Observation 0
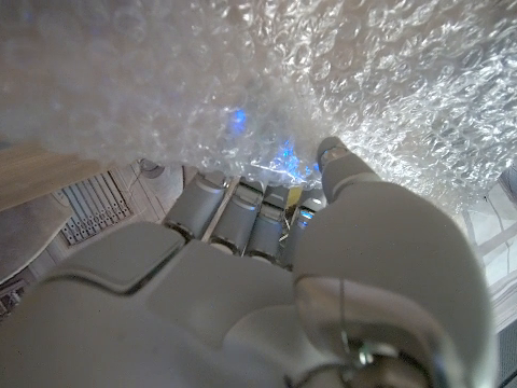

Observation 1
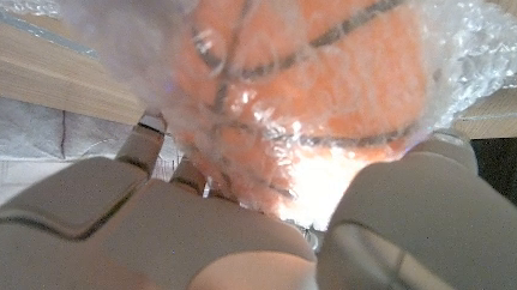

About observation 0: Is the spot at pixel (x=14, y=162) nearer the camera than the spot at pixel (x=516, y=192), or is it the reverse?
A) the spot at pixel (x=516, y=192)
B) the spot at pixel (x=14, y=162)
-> B) the spot at pixel (x=14, y=162)
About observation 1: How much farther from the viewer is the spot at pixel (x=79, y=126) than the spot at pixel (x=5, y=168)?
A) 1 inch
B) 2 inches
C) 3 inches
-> C) 3 inches
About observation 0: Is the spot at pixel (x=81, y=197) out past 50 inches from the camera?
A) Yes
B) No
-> B) No
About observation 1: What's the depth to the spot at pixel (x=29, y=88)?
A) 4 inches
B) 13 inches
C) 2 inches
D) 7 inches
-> B) 13 inches
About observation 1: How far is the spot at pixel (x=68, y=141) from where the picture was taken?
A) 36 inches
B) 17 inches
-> B) 17 inches
